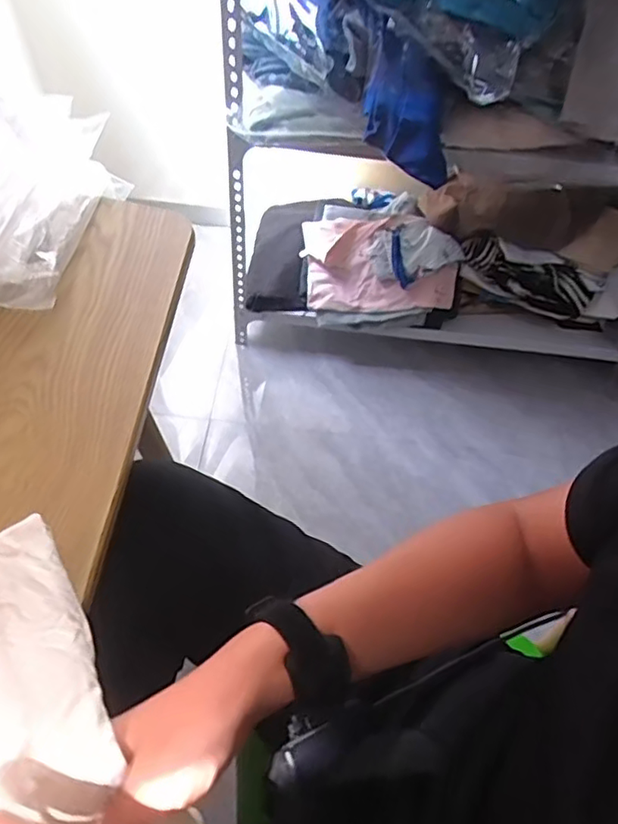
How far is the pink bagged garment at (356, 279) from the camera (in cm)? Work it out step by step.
Edges: (307, 269), (457, 266)
Actual span ≈ 34.2 cm
Span in pixels = √((457 − 307)² + (269 − 266)²) = 150 px
Focal length ≈ 590 px
Distance from the camera = focal length × actual span / span in pixels = 590 × 34.2 / 150 = 134.5 cm
